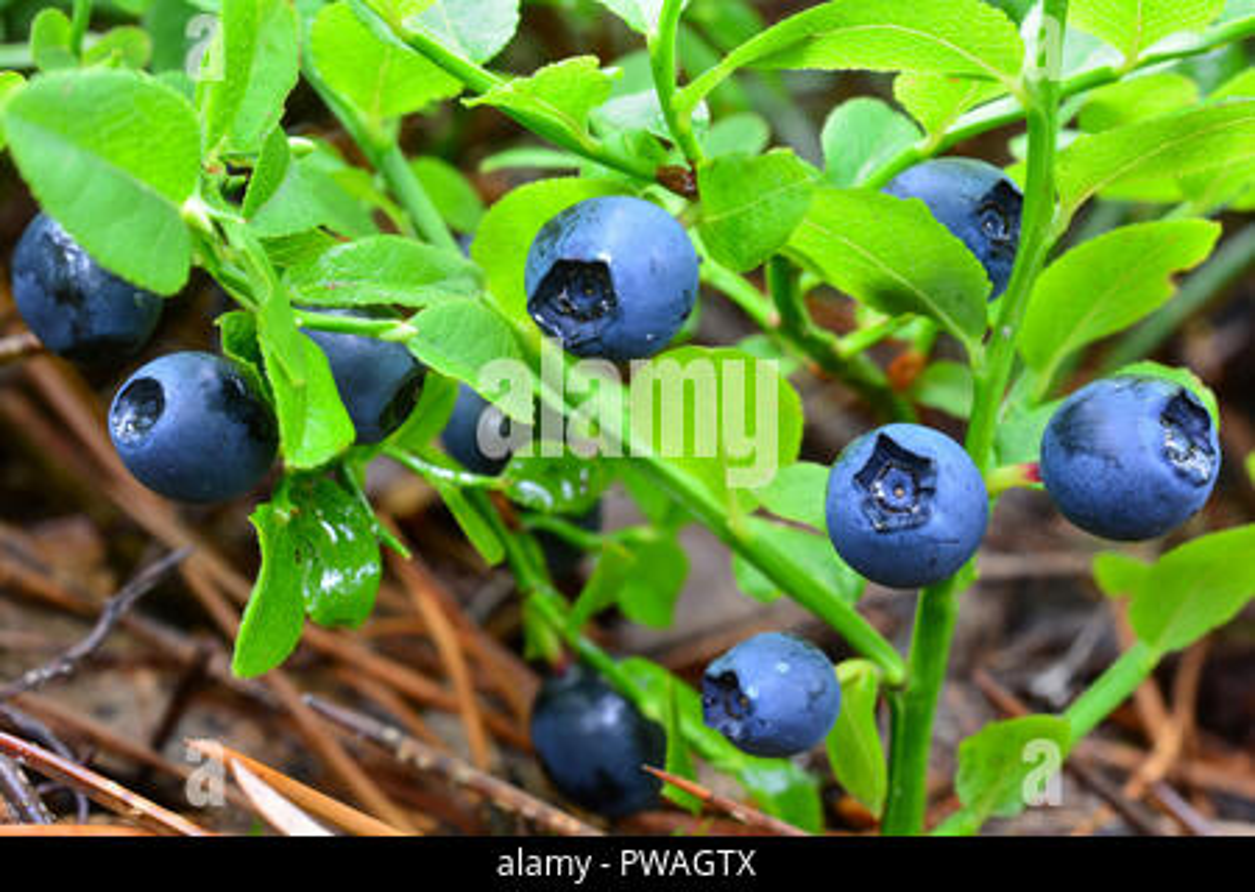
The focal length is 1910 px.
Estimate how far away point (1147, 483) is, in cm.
8.2
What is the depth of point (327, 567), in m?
0.089
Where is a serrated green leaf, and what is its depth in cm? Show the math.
Location: (1108, 285)
Endpoints: (1022, 347), (1208, 221)
Size in the image = √((1208 - 1022)² + (347 - 221)²) = 225 px
Physical size ≈ 1.1 cm
Distance = focal length · physical size / size in the image = 1910 · 1.1 / 225 = 9.3 cm
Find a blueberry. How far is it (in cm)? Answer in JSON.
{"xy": [1130, 458], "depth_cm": 8.3}
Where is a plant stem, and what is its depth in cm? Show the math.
Location: (918, 709)
Endpoints: (899, 834), (941, 583)
Size in the image = √((941 - 899)² + (834 - 583)²) = 254 px
Physical size ≈ 1.3 cm
Distance = focal length · physical size / size in the image = 1910 · 1.3 / 254 = 9.8 cm
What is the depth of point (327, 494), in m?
0.090
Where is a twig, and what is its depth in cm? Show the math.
Location: (453, 770)
Endpoints: (305, 698), (601, 834)
Size in the image = √((601 - 305)² + (834 - 698)²) = 326 px
Physical size ≈ 1.8 cm
Distance = focal length · physical size / size in the image = 1910 · 1.8 / 326 = 10.5 cm
